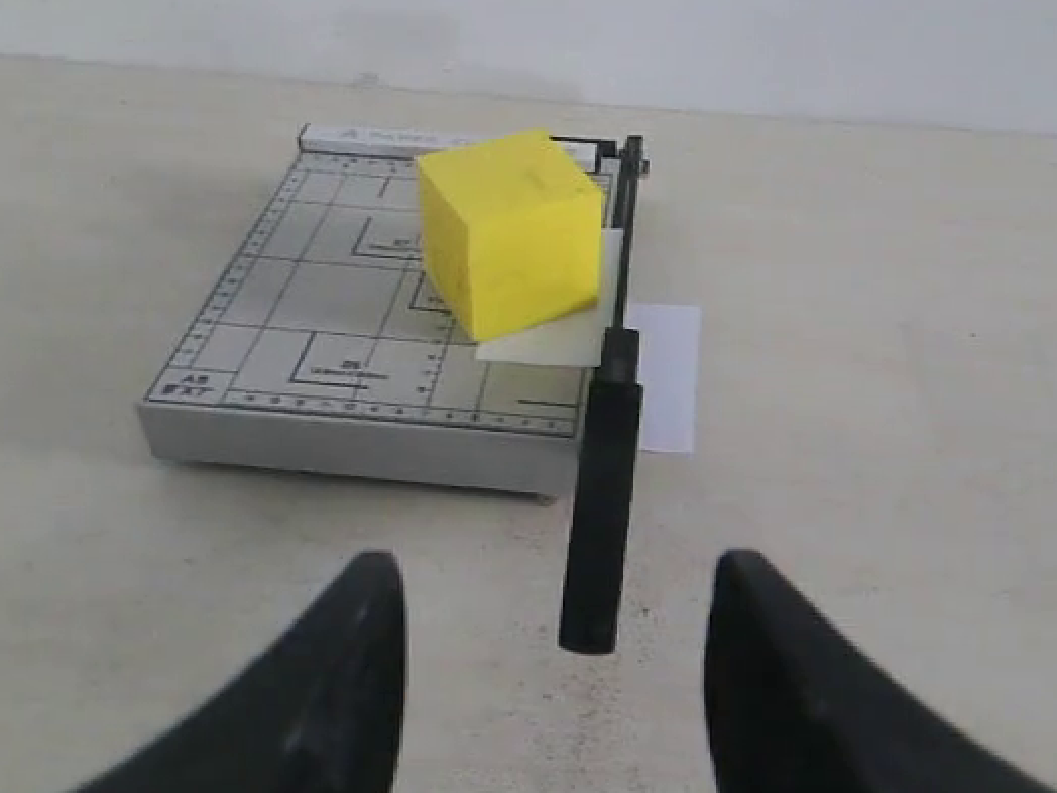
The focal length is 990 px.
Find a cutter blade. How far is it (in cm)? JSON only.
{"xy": [604, 489], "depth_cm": 32.5}
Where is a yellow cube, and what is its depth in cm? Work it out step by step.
Position in the image: (511, 229)
Opposite edges: (495, 140), (535, 325)
Size in the image = sqrt((535 - 495)**2 + (325 - 140)**2) = 189 px
Real size ~ 8.3 cm
Distance = focal length * real size / size in the image = 990 * 8.3 / 189 = 43.5 cm
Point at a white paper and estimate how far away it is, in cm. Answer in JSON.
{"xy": [670, 380], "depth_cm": 46.6}
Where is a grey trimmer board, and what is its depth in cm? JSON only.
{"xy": [329, 327], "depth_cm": 43.2}
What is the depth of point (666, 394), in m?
0.459
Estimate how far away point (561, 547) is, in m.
0.390
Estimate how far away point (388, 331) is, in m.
0.430
